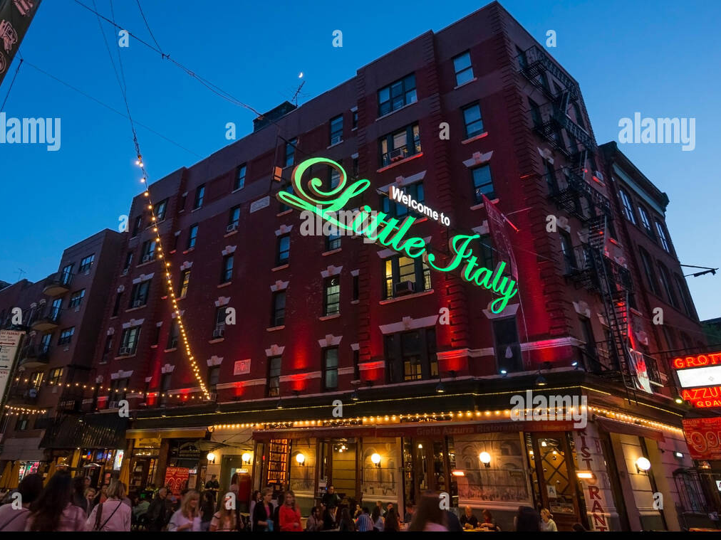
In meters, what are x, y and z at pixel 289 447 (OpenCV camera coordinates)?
(-3.25, 8.04, 20.41)

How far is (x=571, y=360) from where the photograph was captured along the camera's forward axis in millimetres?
15141

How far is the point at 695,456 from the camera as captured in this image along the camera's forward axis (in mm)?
19112

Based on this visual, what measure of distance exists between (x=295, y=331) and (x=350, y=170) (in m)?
8.89

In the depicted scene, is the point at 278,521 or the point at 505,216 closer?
the point at 278,521

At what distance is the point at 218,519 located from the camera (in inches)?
263

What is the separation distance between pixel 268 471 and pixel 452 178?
597 inches

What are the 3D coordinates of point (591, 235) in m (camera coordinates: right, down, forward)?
(9.89, -1.53, 19.79)

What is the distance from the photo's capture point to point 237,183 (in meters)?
28.9

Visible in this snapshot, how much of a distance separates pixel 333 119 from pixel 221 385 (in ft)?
52.8

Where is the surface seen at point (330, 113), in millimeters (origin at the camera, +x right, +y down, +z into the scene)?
(-1816, -9209, 25983)

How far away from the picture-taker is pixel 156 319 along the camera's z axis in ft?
94.3

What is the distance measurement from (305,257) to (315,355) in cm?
523

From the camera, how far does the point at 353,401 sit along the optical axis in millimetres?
17852

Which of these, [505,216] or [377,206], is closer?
[505,216]

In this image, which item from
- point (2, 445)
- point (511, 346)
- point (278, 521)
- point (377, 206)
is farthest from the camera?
point (2, 445)

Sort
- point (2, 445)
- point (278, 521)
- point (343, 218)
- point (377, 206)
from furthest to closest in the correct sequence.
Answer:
point (2, 445) > point (377, 206) > point (343, 218) > point (278, 521)

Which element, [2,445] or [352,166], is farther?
[2,445]

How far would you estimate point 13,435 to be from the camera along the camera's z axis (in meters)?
31.8

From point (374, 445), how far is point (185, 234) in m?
19.8

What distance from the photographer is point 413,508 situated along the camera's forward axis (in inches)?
631

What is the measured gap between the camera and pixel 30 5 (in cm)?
949

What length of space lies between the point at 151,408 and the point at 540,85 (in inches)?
1055
